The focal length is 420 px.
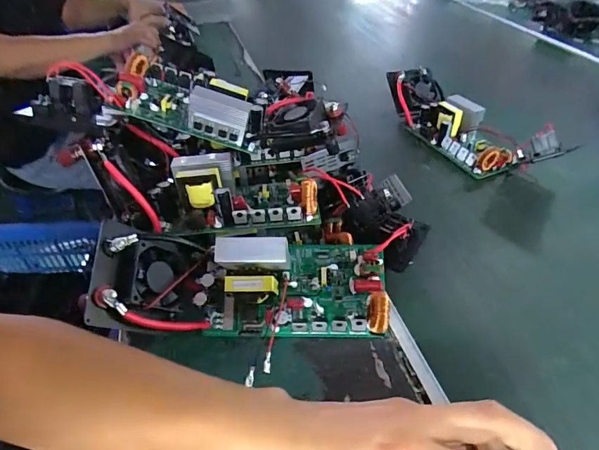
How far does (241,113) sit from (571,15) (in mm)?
1031

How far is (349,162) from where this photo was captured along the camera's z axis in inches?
22.06

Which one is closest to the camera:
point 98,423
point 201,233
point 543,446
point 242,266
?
point 543,446

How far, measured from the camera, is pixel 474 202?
0.59 metres

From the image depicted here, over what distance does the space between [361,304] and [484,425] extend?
0.21 metres

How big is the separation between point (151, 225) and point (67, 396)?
22.7 cm

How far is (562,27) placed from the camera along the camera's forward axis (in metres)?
1.07

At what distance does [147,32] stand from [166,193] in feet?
2.02

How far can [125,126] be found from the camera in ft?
1.75

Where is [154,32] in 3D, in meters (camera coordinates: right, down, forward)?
(-0.327, -0.433, 0.935)

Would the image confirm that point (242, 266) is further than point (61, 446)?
Yes

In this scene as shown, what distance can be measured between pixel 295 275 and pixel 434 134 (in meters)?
0.40

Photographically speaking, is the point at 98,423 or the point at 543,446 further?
the point at 98,423

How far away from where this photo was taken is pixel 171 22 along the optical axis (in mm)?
1021

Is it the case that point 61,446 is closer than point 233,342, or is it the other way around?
point 61,446

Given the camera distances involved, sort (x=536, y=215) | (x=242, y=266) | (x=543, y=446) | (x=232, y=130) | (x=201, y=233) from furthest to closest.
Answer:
(x=536, y=215) > (x=232, y=130) > (x=201, y=233) > (x=242, y=266) > (x=543, y=446)

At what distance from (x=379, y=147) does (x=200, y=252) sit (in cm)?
48.5

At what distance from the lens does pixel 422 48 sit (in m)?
1.34

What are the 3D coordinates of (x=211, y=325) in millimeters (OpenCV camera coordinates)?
(-91, 104, 431)

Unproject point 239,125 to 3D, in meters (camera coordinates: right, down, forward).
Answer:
(-0.072, -0.120, 0.500)

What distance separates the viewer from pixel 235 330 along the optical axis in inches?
16.94

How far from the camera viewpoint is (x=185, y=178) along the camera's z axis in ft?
1.53

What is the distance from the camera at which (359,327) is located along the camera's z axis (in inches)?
16.50
